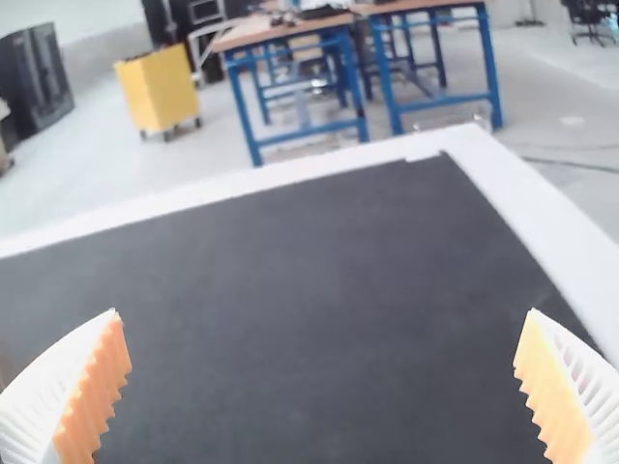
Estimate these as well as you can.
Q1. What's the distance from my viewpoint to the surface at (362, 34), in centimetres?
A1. I'd say 409.7 cm.

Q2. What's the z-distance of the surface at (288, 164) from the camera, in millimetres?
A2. Close to 1086 mm.

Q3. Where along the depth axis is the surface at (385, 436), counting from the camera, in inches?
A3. 16.5 in or so.

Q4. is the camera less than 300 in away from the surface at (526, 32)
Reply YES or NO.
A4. YES.

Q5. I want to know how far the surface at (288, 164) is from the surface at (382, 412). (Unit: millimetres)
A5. It's about 721 mm.

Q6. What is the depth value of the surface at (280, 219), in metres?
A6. The camera is 0.852 m from the surface at (280, 219).

